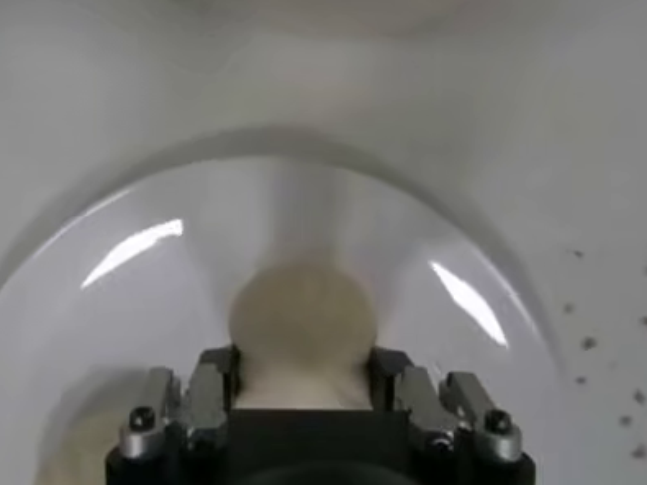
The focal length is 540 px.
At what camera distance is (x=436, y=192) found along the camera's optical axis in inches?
12.03

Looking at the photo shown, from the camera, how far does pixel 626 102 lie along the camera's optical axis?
32.3 cm

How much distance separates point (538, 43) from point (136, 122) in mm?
235

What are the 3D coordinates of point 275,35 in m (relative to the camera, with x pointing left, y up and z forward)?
(0.027, 0.118, 0.301)

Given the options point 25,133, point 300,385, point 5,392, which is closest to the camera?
point 300,385

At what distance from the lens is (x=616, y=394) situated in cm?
31.1

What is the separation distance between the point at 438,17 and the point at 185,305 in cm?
21.7

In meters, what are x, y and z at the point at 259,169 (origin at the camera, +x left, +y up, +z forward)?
(0.033, 0.037, 0.268)

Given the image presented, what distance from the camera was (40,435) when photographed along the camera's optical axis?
26.1cm

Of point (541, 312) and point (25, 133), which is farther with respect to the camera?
point (541, 312)

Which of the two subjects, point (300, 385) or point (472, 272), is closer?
point (300, 385)

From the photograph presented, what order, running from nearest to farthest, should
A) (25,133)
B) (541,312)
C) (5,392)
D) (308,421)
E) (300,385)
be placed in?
(308,421) < (300,385) < (5,392) < (25,133) < (541,312)

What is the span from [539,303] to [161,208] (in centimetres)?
21.2

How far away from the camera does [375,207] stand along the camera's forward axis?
276mm

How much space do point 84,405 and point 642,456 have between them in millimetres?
302

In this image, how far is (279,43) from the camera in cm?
30.1

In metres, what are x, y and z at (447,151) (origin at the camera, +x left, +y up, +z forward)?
(-0.069, 0.051, 0.308)

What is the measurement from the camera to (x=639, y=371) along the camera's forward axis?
1.028ft

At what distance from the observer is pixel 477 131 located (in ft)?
1.020

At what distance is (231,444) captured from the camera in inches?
5.82

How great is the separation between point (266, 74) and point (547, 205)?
0.575ft

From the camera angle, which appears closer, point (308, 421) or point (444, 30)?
point (308, 421)

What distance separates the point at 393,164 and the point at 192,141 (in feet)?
0.371
